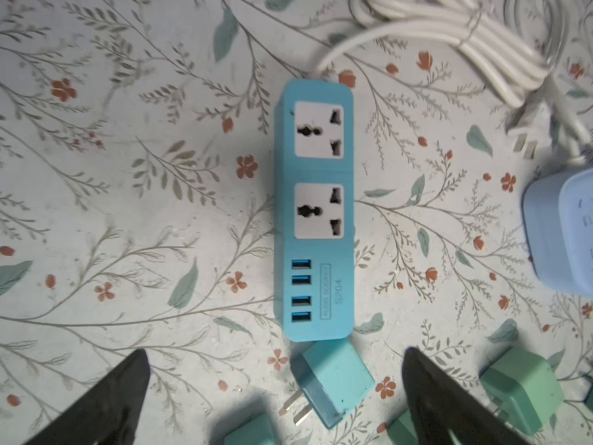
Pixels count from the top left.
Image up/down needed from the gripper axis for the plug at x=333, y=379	down
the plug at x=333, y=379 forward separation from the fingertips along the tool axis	47 millimeters
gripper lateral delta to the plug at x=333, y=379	right: 41 millimeters
